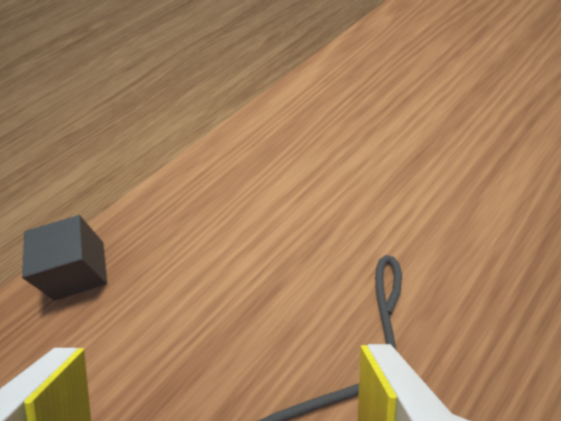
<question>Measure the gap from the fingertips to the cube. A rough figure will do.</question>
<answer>I estimate 199 mm.</answer>
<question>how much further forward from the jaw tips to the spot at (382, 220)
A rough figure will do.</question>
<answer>200 mm more.</answer>
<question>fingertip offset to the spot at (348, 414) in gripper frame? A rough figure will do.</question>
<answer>Head 60 mm right, 88 mm down and 110 mm forward.</answer>
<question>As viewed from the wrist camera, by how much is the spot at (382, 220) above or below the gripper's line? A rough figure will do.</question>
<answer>The spot at (382, 220) is 15 mm up.</answer>
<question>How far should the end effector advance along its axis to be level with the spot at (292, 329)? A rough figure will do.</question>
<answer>Estimated 148 mm.</answer>
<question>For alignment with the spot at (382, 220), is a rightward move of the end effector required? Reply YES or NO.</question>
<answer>YES</answer>
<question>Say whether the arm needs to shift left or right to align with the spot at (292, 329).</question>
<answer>Should be right.</answer>
